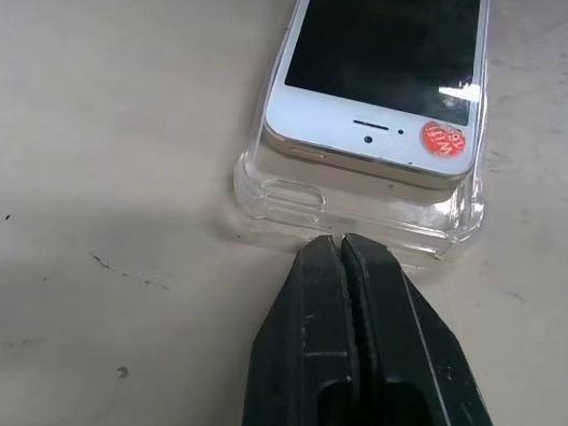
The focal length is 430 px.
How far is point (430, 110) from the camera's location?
0.113 metres

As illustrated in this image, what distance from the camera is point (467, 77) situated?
11.8cm

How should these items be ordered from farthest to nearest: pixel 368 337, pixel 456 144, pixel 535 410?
1. pixel 456 144
2. pixel 535 410
3. pixel 368 337

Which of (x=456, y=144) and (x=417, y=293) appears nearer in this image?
(x=417, y=293)

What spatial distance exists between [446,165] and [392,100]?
2.3cm

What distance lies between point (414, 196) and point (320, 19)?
6.0 cm

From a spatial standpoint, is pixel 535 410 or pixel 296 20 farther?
pixel 296 20

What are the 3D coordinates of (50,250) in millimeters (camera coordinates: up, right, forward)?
(-9, -55, 102)

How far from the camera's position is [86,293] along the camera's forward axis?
0.316 feet

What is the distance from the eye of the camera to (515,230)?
10.7cm

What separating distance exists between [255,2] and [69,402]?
0.129 meters

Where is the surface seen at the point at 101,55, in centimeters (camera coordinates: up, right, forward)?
(4.8, -5.5, 13.2)

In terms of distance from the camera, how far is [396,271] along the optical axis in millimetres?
81

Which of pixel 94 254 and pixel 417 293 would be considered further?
pixel 94 254

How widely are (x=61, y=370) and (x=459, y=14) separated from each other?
0.470 feet

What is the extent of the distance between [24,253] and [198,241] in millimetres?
40

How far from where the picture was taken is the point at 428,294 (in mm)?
98

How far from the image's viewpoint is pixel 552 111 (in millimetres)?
127

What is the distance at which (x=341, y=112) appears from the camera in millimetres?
111

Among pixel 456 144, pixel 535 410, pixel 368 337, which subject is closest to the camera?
pixel 368 337

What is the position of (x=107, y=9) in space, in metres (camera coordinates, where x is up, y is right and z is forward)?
(0.066, -0.057, 0.142)

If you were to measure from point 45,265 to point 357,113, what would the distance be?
0.277ft

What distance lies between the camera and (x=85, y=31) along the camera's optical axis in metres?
0.137
